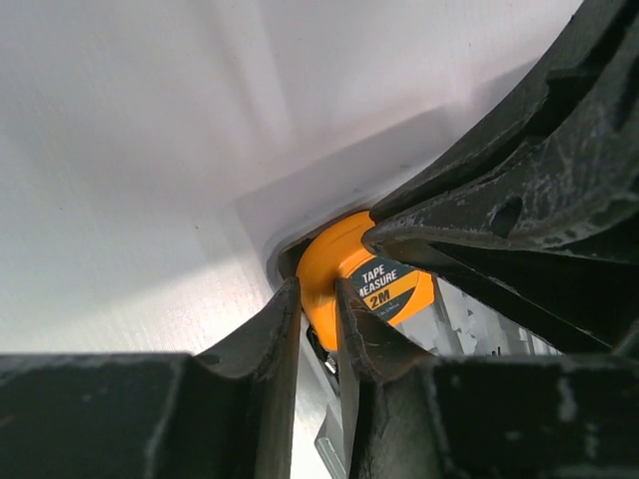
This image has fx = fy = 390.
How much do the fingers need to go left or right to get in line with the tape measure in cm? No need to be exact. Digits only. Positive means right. 3
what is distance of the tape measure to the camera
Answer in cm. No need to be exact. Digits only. 17
